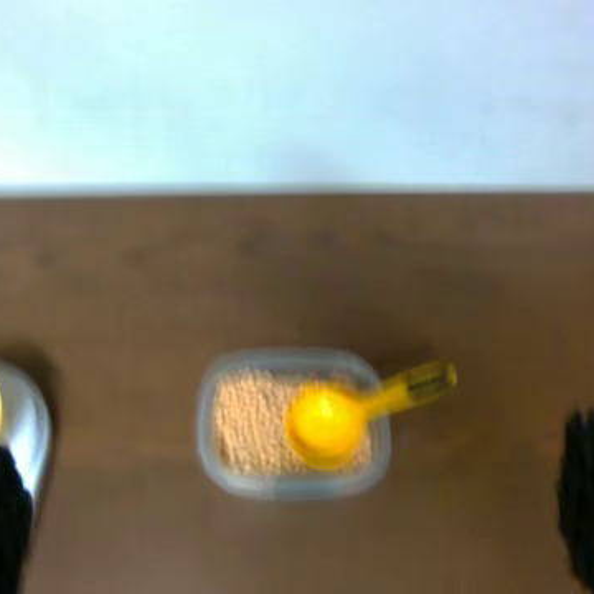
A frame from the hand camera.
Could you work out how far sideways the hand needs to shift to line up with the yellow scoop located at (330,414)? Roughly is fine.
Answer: right 5 cm
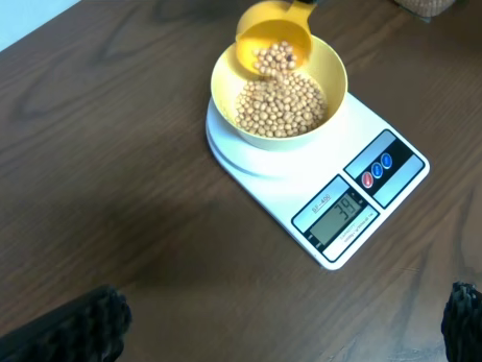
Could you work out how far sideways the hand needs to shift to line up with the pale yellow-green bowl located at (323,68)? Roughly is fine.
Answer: right 3 cm
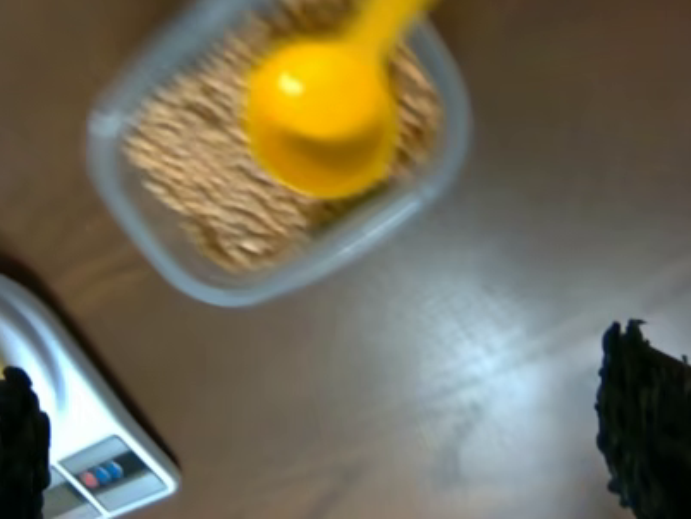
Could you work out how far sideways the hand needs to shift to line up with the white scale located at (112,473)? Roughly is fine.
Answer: left 14 cm
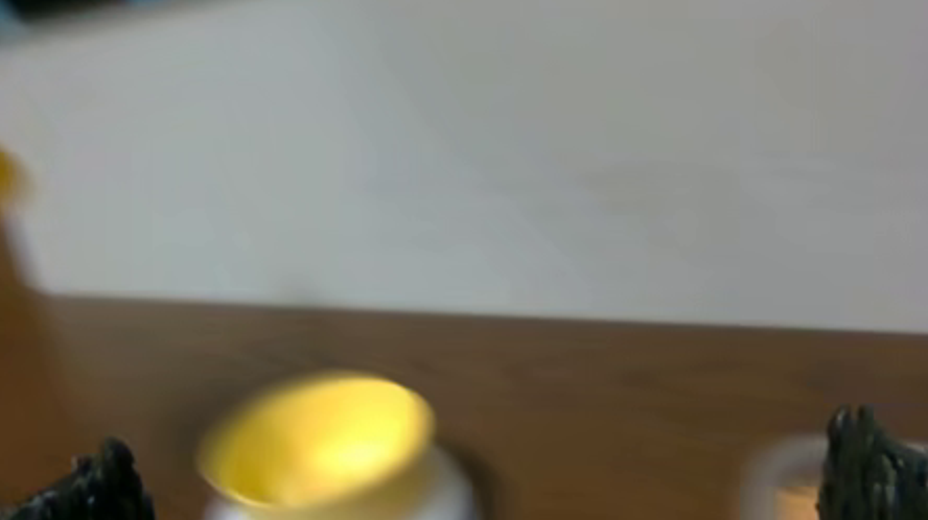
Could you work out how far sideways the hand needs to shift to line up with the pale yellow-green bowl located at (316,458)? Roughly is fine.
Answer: left 9 cm
